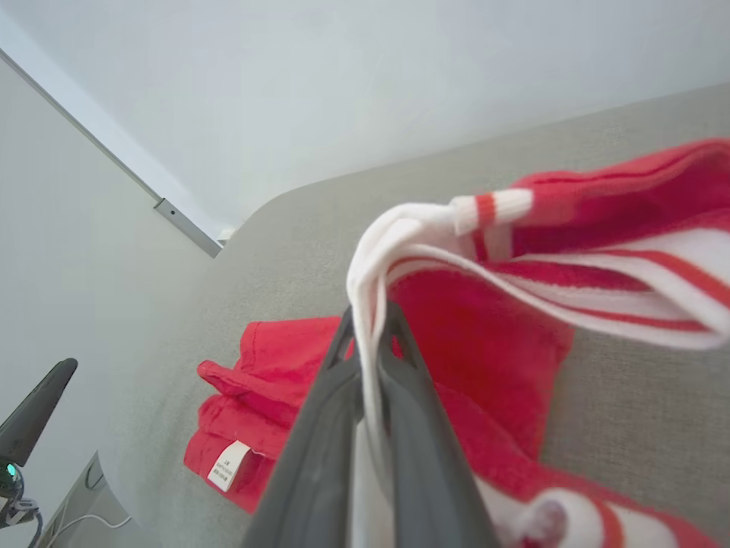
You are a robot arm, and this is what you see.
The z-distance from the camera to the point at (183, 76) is 30.8 in.
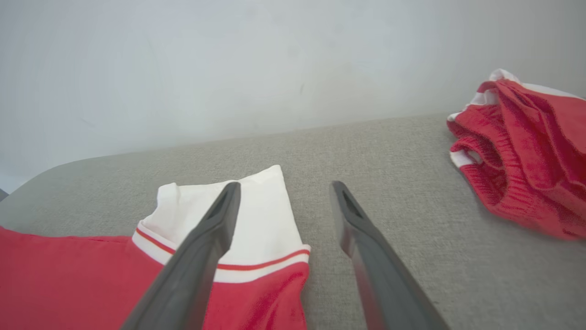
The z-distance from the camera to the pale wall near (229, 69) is 16.3 in.
